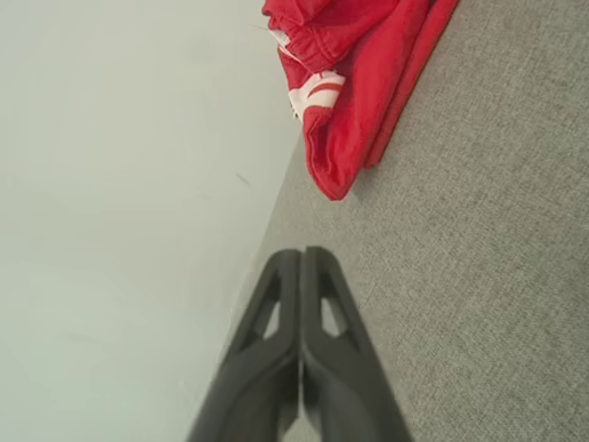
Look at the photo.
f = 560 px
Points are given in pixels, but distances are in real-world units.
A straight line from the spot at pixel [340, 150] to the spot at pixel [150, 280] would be 39.3 cm long.
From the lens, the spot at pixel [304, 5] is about 27.2 cm away.
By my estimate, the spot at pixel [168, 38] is 51.4 cm from the camera.
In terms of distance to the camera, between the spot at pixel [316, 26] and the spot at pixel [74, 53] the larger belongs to the spot at pixel [74, 53].
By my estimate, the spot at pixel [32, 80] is 51.6 cm from the camera.
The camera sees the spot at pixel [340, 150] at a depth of 29.5 cm.
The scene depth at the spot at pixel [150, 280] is 62.8 cm.
